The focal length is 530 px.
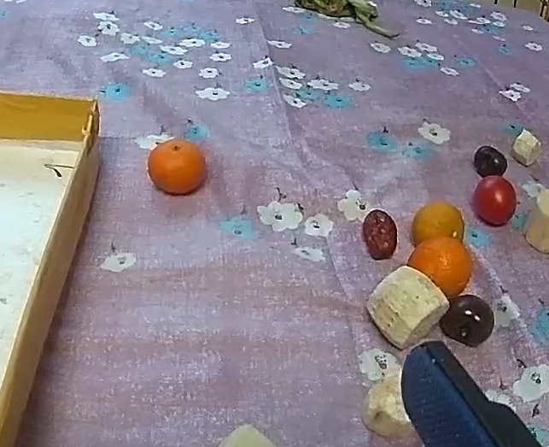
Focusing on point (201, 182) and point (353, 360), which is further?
point (201, 182)

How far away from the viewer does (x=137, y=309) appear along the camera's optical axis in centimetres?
24.8

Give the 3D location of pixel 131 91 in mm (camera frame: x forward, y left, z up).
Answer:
(412, 116, 108)

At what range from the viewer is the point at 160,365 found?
0.23 metres

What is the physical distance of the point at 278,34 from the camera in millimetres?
537

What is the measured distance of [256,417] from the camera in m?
0.21

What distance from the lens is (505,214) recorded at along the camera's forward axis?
0.32m

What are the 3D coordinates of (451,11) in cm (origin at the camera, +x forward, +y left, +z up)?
(69.3, -26.8, 29.9)

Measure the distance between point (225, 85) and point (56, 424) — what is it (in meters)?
0.32

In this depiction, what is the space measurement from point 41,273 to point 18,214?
0.10 metres

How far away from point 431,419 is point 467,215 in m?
0.26

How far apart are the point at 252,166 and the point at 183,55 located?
0.20 meters

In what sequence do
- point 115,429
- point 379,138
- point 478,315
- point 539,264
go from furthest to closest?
point 379,138 → point 539,264 → point 478,315 → point 115,429

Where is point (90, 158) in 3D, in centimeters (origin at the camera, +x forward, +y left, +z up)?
(29.5, 10.8, 3.8)

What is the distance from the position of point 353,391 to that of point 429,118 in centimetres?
27.6

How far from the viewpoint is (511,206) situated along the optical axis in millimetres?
323

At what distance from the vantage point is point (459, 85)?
0.50m

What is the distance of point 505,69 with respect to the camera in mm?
550

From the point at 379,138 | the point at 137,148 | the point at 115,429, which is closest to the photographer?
the point at 115,429

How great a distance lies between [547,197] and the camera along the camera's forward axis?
0.32 m

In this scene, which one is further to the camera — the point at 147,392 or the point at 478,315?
the point at 478,315

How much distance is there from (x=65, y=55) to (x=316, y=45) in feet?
0.83

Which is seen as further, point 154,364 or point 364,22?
point 364,22
